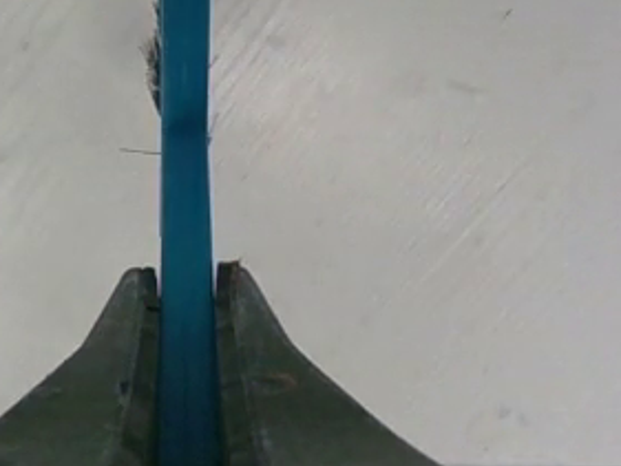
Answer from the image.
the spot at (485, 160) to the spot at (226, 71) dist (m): 0.096
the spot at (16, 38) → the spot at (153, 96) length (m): 0.048
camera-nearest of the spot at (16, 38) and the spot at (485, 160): spot at (16, 38)
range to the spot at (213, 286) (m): 0.121
